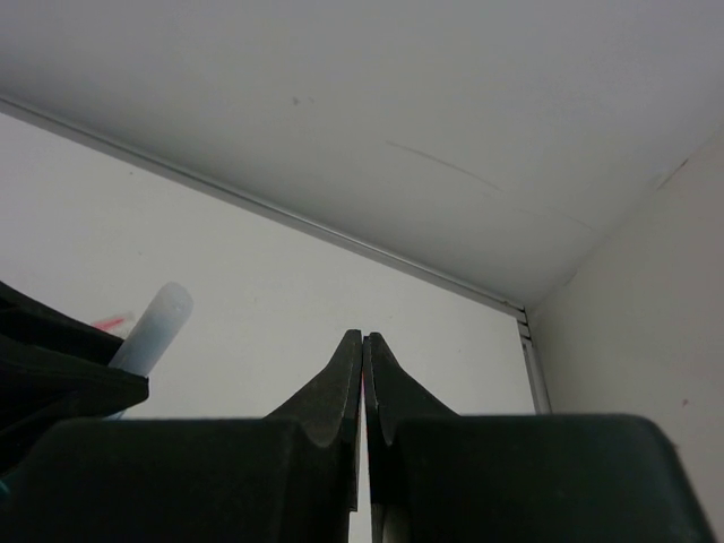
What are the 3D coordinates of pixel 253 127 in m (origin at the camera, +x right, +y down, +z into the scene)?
(-0.160, -0.206, 0.609)

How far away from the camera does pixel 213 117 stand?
60.3 cm

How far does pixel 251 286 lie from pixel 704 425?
50.7 centimetres

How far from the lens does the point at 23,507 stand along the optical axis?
30mm

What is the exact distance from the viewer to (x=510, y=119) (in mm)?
576

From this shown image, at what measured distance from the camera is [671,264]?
0.558 m

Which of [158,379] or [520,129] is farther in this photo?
[520,129]

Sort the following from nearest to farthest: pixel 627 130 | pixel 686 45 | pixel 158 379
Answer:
1. pixel 158 379
2. pixel 686 45
3. pixel 627 130

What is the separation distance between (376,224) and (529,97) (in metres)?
0.280

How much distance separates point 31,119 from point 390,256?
523 millimetres

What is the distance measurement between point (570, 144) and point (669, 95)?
120 mm

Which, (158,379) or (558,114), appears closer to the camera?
(158,379)

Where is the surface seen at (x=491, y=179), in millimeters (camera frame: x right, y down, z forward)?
(174, -140, 636)

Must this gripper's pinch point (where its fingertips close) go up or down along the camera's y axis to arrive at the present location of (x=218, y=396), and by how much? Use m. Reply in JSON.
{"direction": "down", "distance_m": 0.091}

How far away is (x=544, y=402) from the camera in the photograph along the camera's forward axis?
0.633 metres

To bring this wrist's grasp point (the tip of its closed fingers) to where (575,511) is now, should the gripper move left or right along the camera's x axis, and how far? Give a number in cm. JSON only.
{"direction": "right", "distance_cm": 1.7}

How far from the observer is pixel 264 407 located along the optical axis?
0.430 metres

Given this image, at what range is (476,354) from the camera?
0.611 meters

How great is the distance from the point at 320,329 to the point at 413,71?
0.335 metres

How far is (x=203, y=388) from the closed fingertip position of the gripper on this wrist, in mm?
321

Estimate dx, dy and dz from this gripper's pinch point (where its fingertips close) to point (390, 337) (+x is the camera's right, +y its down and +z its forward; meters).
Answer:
(0.029, 0.055, 0.415)

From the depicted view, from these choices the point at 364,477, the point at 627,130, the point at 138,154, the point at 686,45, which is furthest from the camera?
the point at 138,154

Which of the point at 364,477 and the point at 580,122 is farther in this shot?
the point at 580,122

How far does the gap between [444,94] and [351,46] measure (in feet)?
0.420

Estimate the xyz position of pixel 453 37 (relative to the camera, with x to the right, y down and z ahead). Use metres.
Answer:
(0.097, -0.280, 0.516)

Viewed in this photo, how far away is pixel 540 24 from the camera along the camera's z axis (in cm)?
49.9

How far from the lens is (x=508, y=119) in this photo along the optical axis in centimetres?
57.6
